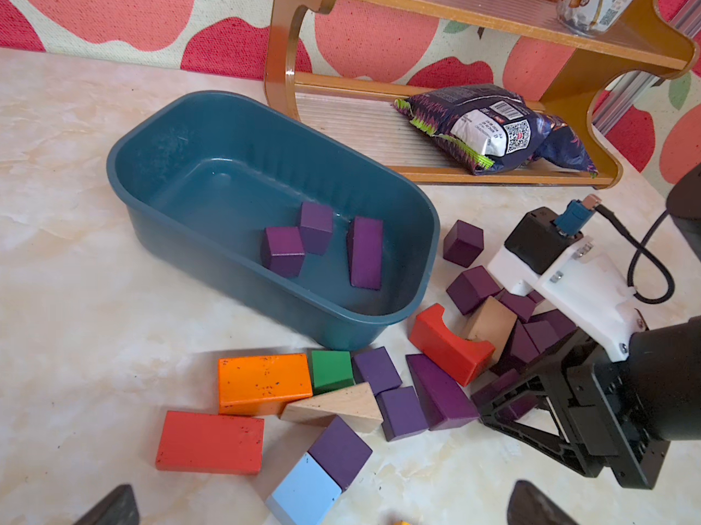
Cropping in from just one edge, from which edge, top or bottom, would the light-blue block located at (x=305, y=502) survive longer than the loose purple bricks?
A) bottom B) top
B) top
From the camera's viewpoint, on which side of the red block located at (x=209, y=443) is the tan wedge located: left or right?
A) left B) right
B) right
If y increases upward from the bottom of the image, is the y of the light-blue block located at (x=305, y=502) minus the y of the orange block located at (x=262, y=383) positive or negative?
A) positive B) negative
B) negative
Suppose the picture is spun 180°: on which side of the orange block located at (x=262, y=383) does the loose purple bricks land, right or left?
A) right B) left
B) left
If every pixel's x is replaced by the image width minus x, which side of the red block located at (x=209, y=443) does the tan wedge land on, left or right?
A) left B) right
A) left
